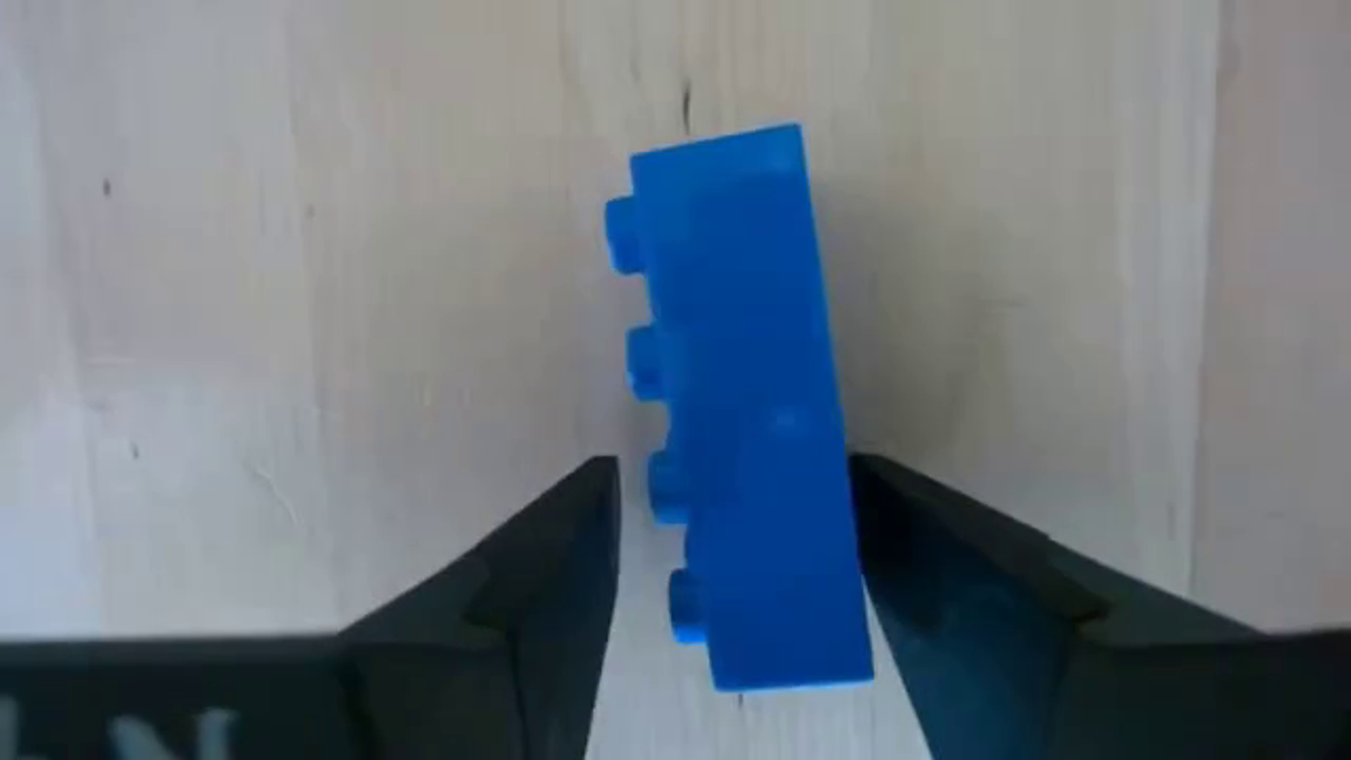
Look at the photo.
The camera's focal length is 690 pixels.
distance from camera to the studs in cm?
7.7 centimetres.
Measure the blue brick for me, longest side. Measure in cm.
6.1 centimetres.
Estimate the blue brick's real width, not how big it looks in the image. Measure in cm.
1.9 centimetres.
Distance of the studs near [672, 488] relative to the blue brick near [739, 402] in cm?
1.2 centimetres.
